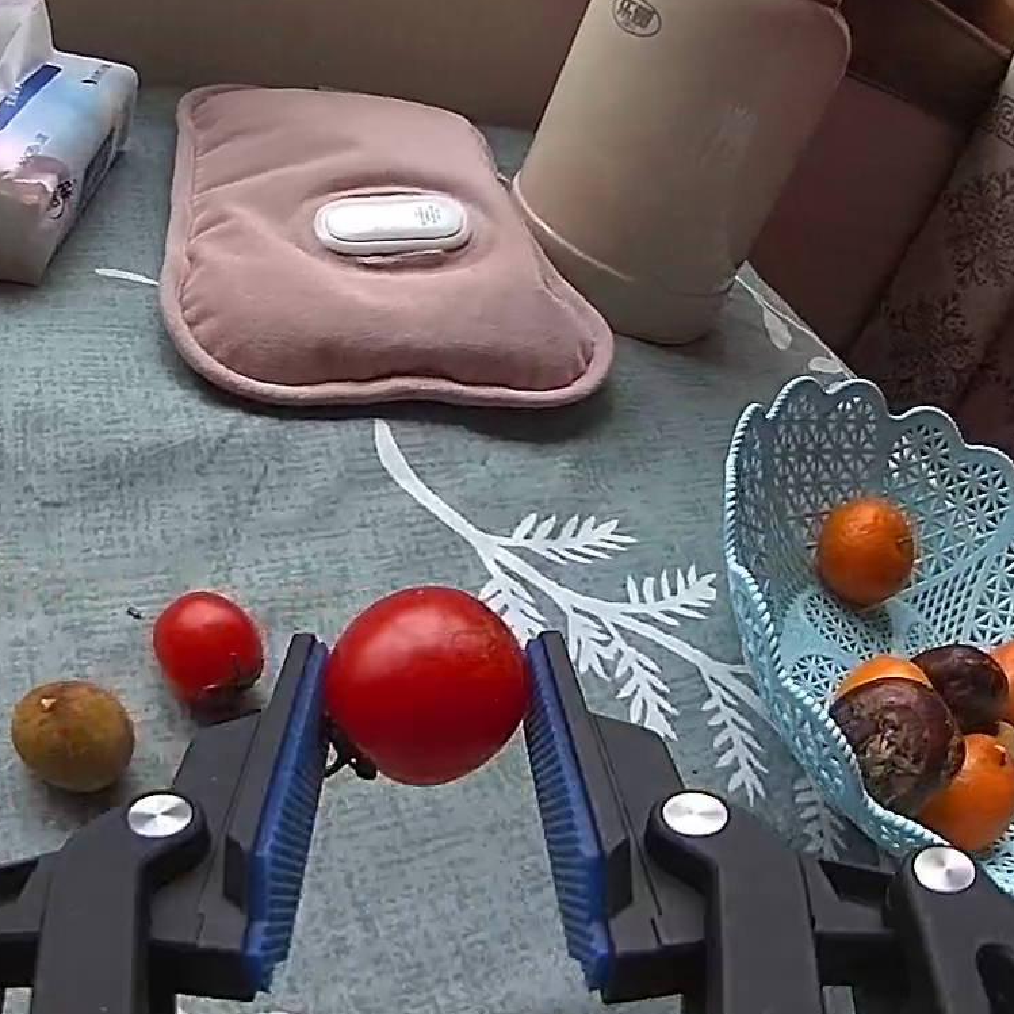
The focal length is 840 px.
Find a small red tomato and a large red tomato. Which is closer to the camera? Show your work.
Small red tomato: at (203, 641), depth ≈ 18.6 cm
Large red tomato: at (423, 681), depth ≈ 10.7 cm
Depths: 10.7 < 18.6
Closer to the camera: large red tomato
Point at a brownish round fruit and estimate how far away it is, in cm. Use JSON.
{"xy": [71, 733], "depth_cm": 16.0}
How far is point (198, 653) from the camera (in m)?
0.185
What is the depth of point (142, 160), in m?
0.379
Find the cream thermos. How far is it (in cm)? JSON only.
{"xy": [706, 80], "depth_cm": 31.2}
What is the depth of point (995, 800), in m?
0.195
